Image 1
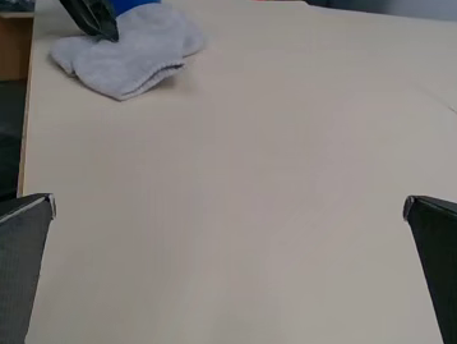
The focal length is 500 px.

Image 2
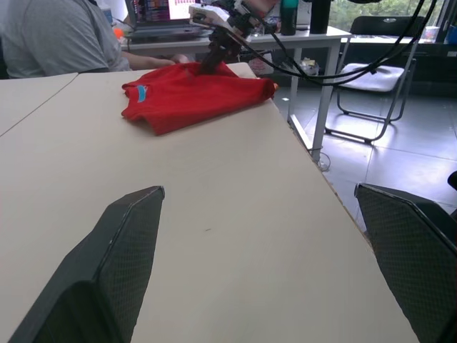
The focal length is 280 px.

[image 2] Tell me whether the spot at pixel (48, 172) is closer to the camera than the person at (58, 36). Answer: yes
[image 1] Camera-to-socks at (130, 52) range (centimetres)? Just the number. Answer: 42.9
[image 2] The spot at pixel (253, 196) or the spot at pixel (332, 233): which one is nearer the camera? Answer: spot at pixel (332, 233)
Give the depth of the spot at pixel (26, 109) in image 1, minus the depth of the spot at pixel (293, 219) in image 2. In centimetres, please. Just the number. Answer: 12.9
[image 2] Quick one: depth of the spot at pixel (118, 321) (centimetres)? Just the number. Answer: 6.3
